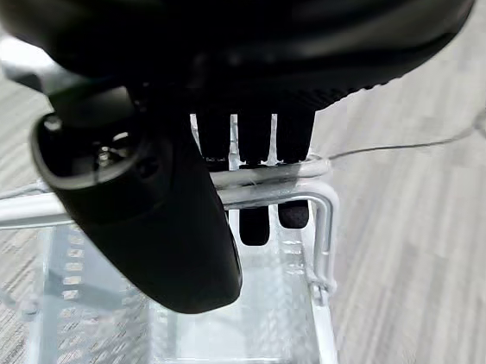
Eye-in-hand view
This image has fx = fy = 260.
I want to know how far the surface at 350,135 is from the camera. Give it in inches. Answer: 35.9
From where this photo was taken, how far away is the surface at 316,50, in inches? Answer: 1.9
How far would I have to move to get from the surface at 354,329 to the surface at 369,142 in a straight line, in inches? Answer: 23.2
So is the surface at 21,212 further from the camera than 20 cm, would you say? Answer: no
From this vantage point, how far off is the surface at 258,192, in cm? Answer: 9.8
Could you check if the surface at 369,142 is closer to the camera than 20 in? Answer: no
